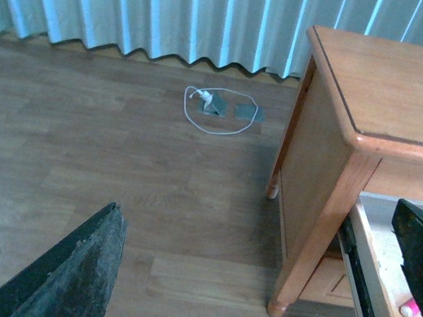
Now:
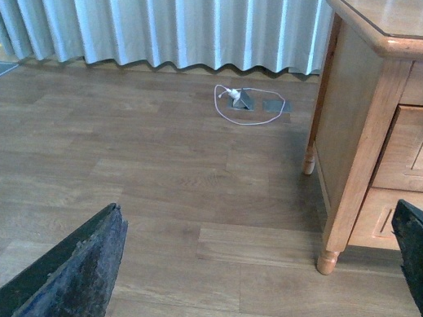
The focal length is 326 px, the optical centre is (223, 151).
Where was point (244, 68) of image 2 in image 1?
[219, 64]
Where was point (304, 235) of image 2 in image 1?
[259, 270]
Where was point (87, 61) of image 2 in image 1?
[50, 40]
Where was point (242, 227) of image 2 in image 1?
[197, 259]
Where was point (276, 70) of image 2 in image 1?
[253, 70]
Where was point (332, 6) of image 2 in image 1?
[311, 46]
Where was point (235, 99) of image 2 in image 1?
[207, 102]
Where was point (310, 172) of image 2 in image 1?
[273, 197]
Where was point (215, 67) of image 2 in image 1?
[189, 61]
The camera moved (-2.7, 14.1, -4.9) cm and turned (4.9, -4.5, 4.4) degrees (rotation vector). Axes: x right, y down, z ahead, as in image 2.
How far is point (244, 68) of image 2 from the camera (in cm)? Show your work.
In image 1: (219, 64)
Lens distortion: small
With the camera's turn undone = (219, 64) rotated by (-4.9, 4.5, -4.4) degrees = (239, 93)
Parallax in y = 93 - 68 = 25 px
Pixels from centre = 93 - 151 = -58 px
Depth = (focal length × move down - pixels from centre × move ahead) / parallax = (326 × 14.1 - (-58) × (-4.9)) / 25 = (4596.6 - 284.2) / 25 = 4312.4 / 25 = 172.5 cm
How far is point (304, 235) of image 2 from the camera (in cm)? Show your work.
In image 1: (259, 270)
Lens distortion: small
With the camera's turn undone = (259, 270) rotated by (-4.9, 4.5, -4.4) degrees = (298, 300)
Parallax in y = 300 - 235 = 65 px
Pixels from centre = 300 - 151 = 149 px
Depth = (focal length × move down - pixels from centre × move ahead) / parallax = (326 × 14.1 - 149 × (-4.9)) / 65 = (4596.6 - (-730.1)) / 65 = 5326.7 / 65 = 81.9 cm
